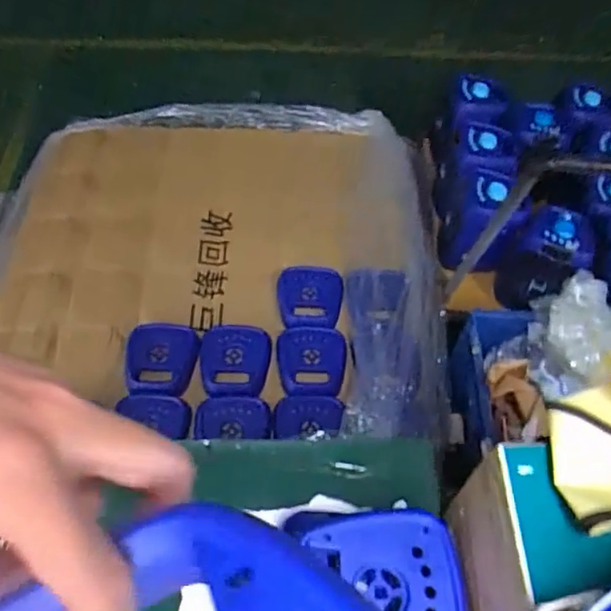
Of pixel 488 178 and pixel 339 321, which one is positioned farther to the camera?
pixel 488 178

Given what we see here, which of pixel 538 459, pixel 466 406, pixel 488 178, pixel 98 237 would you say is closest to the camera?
pixel 538 459

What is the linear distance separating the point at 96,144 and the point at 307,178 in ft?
2.233

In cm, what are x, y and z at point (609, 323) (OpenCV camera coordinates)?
(65.2, 3.9, 126.0)

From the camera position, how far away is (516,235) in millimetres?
1550

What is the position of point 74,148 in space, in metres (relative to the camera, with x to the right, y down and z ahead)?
(-0.719, -0.488, 1.836)

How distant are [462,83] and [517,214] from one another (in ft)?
2.407

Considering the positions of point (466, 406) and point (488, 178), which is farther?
point (488, 178)

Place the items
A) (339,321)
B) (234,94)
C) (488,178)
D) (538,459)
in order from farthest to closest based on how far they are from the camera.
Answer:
1. (234,94)
2. (488,178)
3. (339,321)
4. (538,459)

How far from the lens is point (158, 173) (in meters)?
1.940

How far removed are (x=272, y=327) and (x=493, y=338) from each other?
53.7 cm

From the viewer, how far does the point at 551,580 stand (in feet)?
1.457

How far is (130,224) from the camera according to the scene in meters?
1.865

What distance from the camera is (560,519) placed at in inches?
18.41

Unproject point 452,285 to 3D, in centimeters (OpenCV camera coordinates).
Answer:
(40.0, -5.5, 160.7)

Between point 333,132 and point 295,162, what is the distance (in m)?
0.191

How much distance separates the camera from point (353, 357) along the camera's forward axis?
1444 mm

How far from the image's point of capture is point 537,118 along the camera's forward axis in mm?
1955

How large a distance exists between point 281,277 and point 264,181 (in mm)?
538

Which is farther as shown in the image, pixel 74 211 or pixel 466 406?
pixel 74 211

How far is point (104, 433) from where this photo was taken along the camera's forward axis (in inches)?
7.25

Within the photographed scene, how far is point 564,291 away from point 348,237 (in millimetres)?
798

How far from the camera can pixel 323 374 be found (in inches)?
55.86
